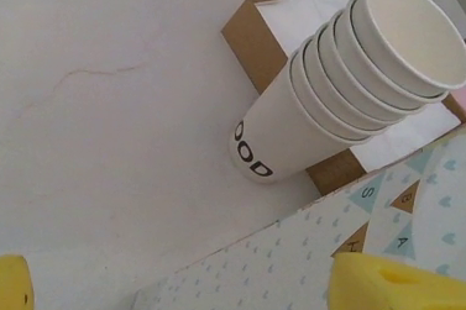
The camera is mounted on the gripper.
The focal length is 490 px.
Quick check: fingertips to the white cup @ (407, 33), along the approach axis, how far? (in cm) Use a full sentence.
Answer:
Only counting the approach direction, the white cup @ (407, 33) is forward of the fingertip plane by 23.1cm.
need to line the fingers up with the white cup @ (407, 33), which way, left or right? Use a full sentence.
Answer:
Compared with the jaws, the white cup @ (407, 33) is off to the right.
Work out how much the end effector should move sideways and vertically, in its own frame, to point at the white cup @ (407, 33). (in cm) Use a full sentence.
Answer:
To line the gripper up with the white cup @ (407, 33) in its own frame, it should move 14.8cm right and 2.6cm down.
